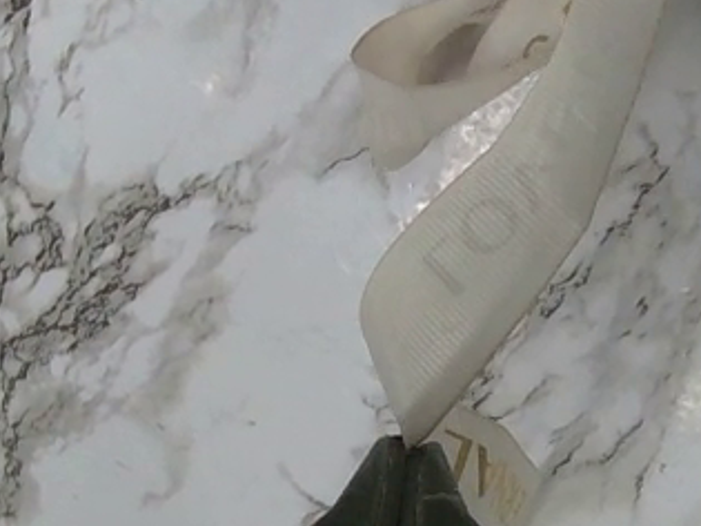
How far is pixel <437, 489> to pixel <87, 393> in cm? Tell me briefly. It comes to 18.8 cm.
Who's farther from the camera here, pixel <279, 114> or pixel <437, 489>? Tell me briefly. That's pixel <279, 114>.
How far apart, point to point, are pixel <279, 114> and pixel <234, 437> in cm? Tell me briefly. Close to 9.9 cm.
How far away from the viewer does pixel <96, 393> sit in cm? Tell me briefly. It's about 27.7 cm away.
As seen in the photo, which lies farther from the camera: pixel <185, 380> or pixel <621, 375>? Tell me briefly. Pixel <185, 380> is deeper.
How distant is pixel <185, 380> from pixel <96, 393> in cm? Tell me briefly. Somewhere around 3.4 cm.
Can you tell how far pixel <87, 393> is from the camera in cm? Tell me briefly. Estimated at 27.8 cm.
